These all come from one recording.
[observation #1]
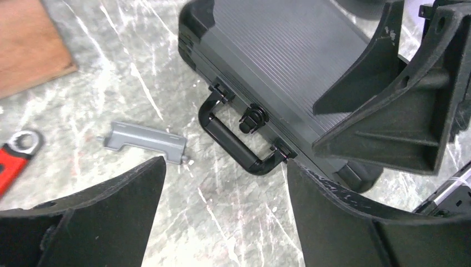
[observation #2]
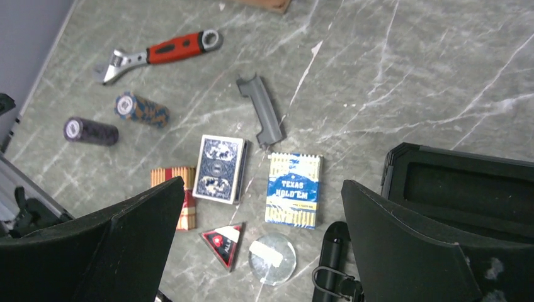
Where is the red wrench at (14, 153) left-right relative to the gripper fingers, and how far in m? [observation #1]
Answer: left by 0.263
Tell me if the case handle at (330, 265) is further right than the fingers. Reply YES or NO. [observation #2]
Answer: YES
